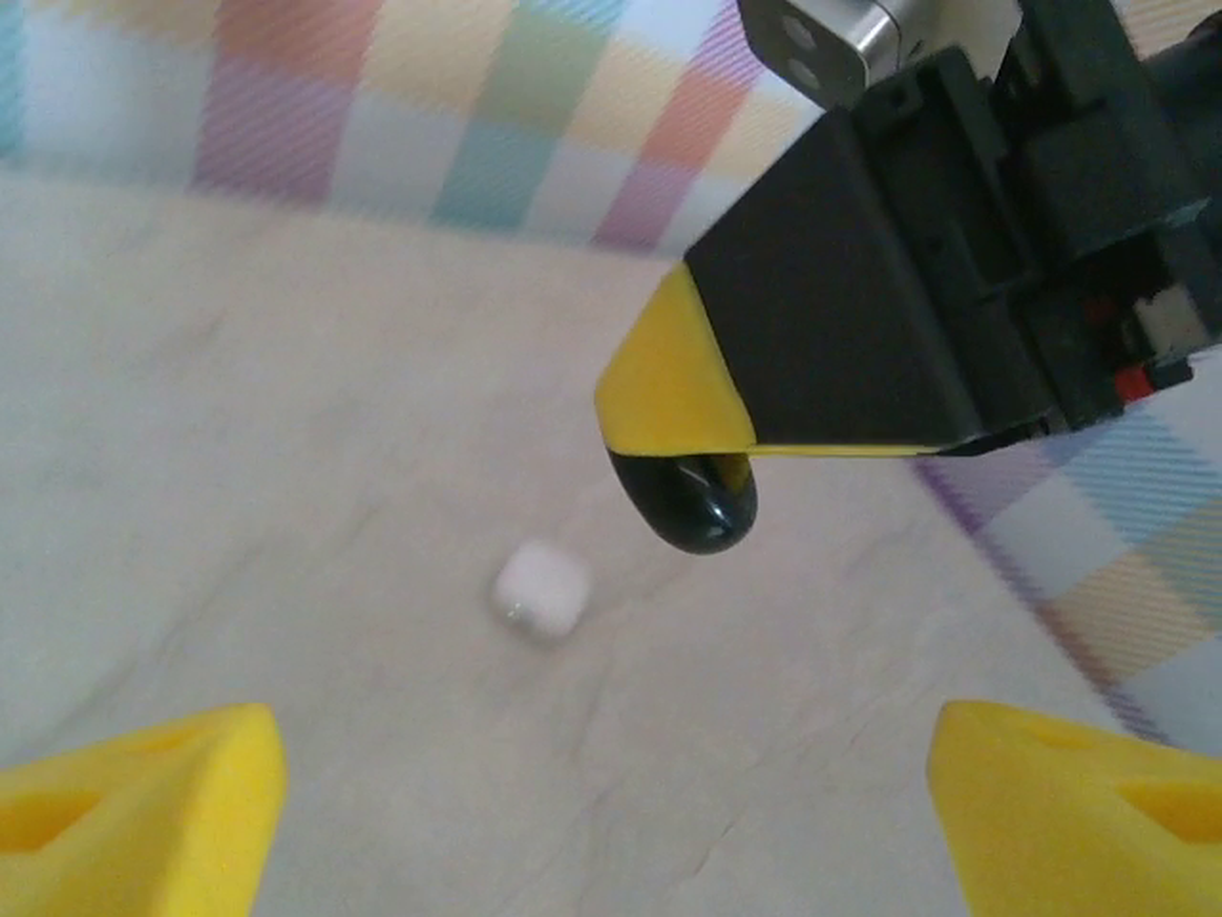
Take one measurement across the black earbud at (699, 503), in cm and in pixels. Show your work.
Actual span ≈ 2.7 cm
Edge pixels: (634, 503), (756, 504)
Span in pixels = √((756 − 634)² + (504 − 503)²) = 122 px
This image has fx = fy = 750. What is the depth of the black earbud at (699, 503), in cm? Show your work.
Depth = focal length × actual span ÷ span in pixels = 750 × 2.7 ÷ 122 = 16.6 cm
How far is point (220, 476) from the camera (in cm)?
34.6
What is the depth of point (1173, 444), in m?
0.624
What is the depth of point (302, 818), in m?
0.270
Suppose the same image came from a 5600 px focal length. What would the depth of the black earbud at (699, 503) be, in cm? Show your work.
Depth = focal length × actual span ÷ span in pixels = 5600 × 2.7 ÷ 122 = 123.9 cm
